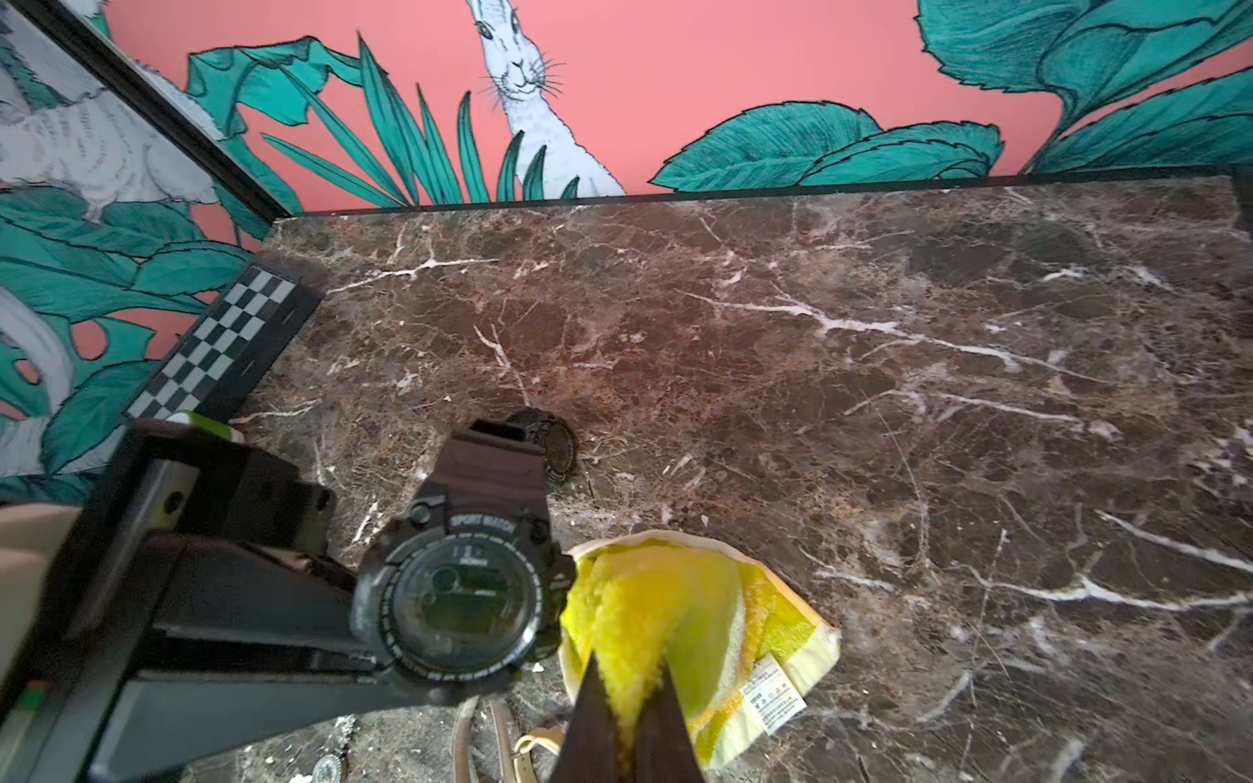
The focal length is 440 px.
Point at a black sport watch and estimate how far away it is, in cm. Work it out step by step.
Pixel: (467, 572)
Endpoints: (404, 517), (559, 629)
Size in pixels = sqrt((559 - 404)^2 + (629 - 517)^2) = 191 px
Real size ≈ 4.7 cm
Depth = focal length * real size / size in pixels = 440 * 4.7 / 191 = 10.8 cm
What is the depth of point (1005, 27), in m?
0.330
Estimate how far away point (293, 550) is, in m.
0.148
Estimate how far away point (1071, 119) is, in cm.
36.7
